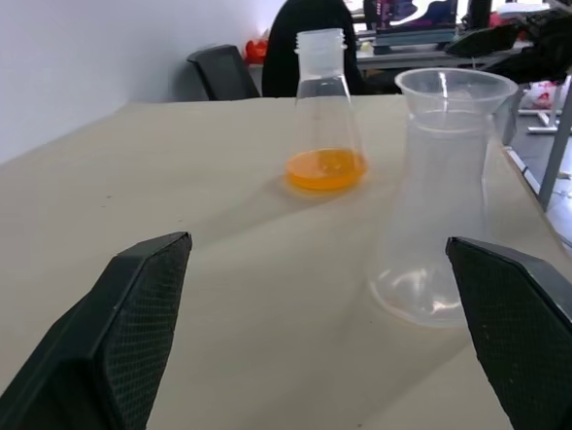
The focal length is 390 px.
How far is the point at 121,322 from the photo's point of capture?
6.2 centimetres

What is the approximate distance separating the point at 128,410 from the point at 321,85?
34.3 cm

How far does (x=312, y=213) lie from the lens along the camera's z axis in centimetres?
40.2

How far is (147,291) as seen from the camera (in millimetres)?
71

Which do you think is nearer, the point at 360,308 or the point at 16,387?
the point at 16,387

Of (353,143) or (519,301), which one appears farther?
(353,143)

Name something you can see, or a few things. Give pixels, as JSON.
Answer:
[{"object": "funnel", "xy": [455, 89]}, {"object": "bottle", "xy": [437, 222]}]

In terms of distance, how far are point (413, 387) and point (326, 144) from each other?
0.810 feet

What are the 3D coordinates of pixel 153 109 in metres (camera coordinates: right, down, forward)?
(-0.298, -0.239, 0.876)

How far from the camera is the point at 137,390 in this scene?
0.07 metres

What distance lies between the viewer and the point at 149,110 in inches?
34.38

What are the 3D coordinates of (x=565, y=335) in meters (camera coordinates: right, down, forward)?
(0.045, 0.019, 0.059)

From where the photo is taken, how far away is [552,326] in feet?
0.20

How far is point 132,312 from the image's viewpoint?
6.5 cm

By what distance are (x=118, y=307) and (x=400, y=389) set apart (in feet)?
0.64

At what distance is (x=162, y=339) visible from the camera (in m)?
0.08

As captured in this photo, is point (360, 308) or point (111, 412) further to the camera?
point (360, 308)

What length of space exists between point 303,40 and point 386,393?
299 mm
